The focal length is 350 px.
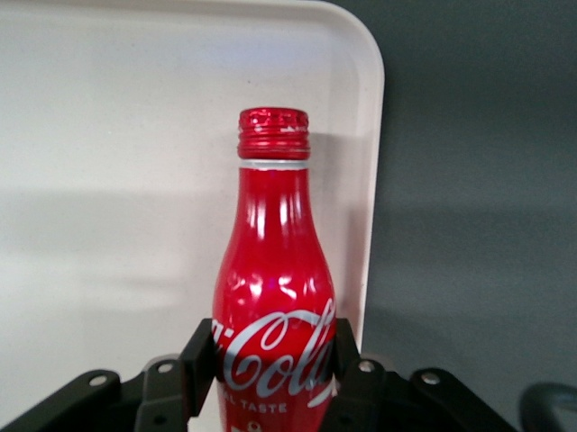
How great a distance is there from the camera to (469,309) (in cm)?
19.0

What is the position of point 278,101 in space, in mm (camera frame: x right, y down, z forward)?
(-7, -58, 176)

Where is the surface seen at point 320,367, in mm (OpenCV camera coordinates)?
(10, 56, 127)

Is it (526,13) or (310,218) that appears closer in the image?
(310,218)

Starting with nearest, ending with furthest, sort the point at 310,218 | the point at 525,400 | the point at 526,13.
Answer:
the point at 310,218 < the point at 526,13 < the point at 525,400

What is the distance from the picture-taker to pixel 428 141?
180 millimetres

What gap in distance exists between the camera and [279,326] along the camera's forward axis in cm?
11.7

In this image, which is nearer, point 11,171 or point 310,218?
point 310,218

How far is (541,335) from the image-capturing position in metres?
0.192

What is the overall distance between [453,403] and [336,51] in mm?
157

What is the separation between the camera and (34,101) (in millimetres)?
174

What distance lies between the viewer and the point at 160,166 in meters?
0.179

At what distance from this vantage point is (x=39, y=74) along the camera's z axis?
17.3 cm

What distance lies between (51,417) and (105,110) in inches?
5.59

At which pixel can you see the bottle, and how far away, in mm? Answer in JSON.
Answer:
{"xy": [273, 279], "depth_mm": 118}

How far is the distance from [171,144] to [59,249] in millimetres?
83

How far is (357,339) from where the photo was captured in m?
0.186

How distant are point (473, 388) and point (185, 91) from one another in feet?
0.742
